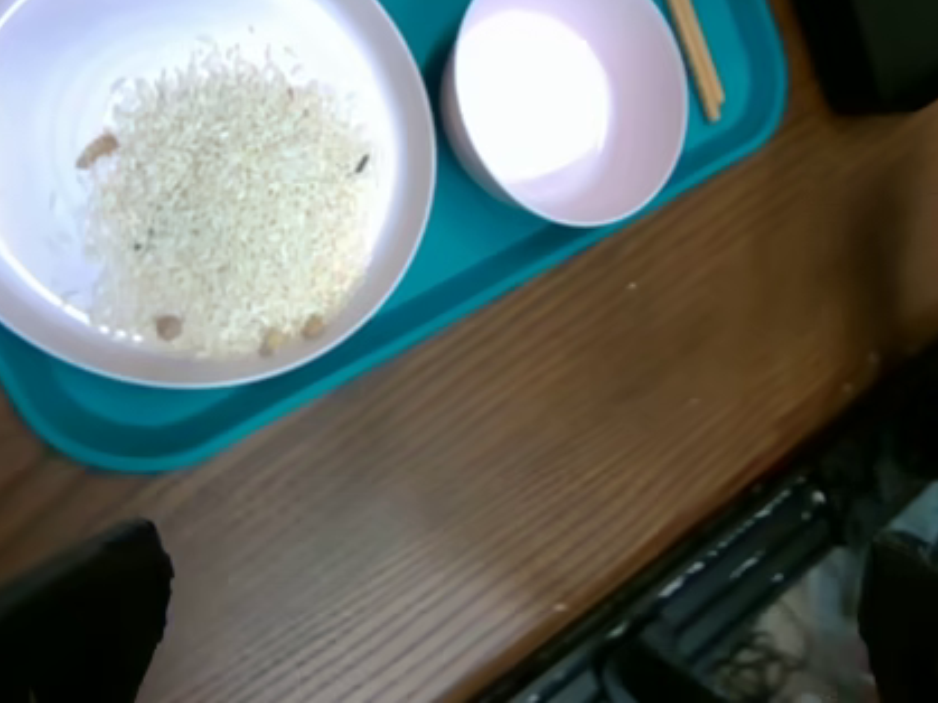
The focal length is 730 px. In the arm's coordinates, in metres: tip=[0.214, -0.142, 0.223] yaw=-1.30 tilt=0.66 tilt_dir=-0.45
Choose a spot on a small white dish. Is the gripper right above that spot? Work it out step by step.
Small white dish: at (567, 83)
Spot straight below the gripper: (259, 393)
Gap right in the image ≈ 0.146 m
Gap up in the image ≈ 0.151 m
Image right, in the arm's axes = (cos(yaw), sin(yaw)) = (cos(-1.30), sin(-1.30)) = (0.267, -0.964)
Image up, in the arm's axes = (-sin(yaw), cos(yaw)) = (0.964, 0.267)
Move = gap right × image right + gap up × image up = 0.146 × (0.267, -0.964) + 0.151 × (0.964, 0.267) = (0.185, -0.100) m
New position = tip + move = (0.214, -0.142) + (0.185, -0.100) = (0.399, -0.242) m
Distance to move = √(0.185² + (-0.100)²) = 0.210 m
Lined up (within 0.02 m)? 0.210 ≥ 0.02, so no
